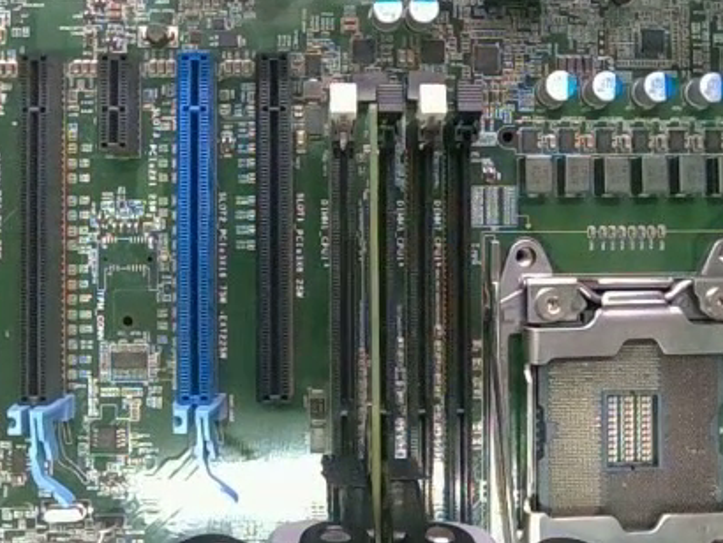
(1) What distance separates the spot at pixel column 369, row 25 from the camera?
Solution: Around 7.3 in.
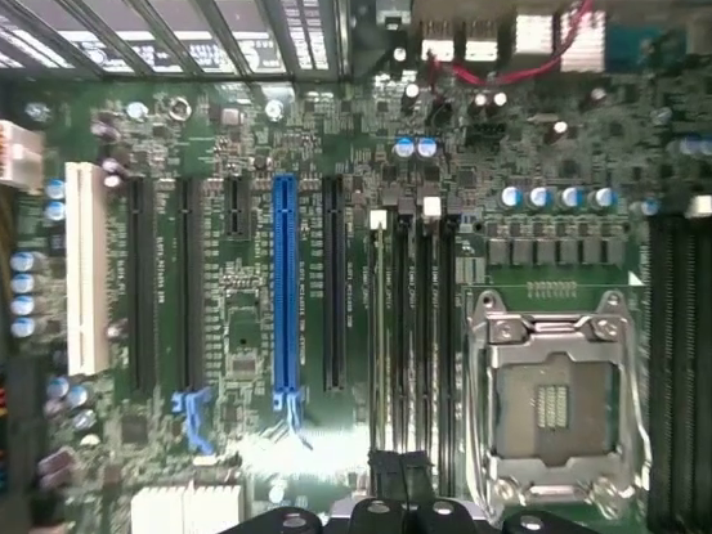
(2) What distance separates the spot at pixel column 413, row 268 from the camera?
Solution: Around 8.6 in.
